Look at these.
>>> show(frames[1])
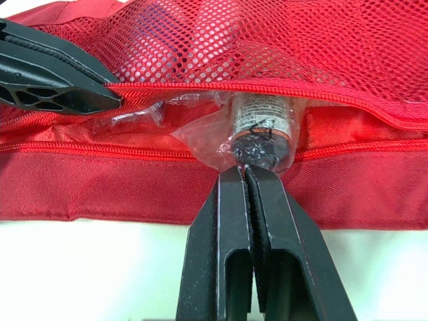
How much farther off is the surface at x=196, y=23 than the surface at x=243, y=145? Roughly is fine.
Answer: 4 cm
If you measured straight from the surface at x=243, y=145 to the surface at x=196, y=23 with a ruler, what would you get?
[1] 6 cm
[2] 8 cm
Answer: 2
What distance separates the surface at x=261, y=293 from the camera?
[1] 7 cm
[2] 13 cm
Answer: 1
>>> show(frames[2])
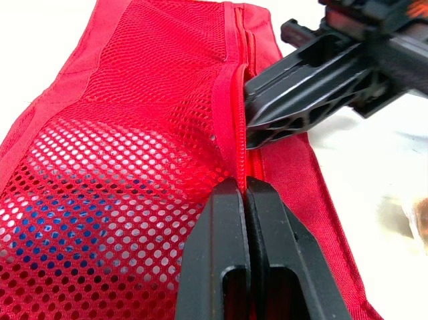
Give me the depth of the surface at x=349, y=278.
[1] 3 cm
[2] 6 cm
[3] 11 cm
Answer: 3
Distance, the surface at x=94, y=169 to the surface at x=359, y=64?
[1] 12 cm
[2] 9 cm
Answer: 1
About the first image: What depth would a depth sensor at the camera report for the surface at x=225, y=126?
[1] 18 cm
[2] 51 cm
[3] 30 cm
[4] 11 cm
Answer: 4
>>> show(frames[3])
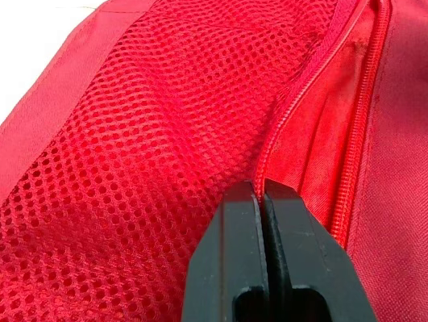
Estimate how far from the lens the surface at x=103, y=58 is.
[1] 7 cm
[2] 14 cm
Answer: 2
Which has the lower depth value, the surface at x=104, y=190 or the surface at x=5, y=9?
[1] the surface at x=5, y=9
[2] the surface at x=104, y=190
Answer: 2
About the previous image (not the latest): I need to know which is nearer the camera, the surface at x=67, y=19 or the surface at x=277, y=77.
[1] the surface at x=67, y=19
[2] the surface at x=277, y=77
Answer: 2
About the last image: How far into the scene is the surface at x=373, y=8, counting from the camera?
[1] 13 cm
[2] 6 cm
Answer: 1
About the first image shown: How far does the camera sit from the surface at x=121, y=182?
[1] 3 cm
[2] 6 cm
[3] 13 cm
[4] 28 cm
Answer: 3
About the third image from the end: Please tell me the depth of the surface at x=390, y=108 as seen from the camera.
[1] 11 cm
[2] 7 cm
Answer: 1
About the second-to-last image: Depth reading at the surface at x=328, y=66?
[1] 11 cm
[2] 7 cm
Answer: 1
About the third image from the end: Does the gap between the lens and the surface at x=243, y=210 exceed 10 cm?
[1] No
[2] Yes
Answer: 1
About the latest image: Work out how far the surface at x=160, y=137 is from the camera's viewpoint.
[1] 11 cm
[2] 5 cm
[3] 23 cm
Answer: 1
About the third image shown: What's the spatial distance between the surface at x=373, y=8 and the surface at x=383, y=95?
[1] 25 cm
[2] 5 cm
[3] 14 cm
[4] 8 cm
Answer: 2
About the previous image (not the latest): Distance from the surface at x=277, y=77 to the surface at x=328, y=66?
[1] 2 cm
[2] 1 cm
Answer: 1
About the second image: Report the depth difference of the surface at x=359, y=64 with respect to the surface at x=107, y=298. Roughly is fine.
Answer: 2 cm
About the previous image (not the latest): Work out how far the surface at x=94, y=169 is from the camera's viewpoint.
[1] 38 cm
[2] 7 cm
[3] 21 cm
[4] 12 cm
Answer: 4
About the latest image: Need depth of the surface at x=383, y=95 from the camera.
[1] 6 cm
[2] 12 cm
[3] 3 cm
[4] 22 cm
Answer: 2
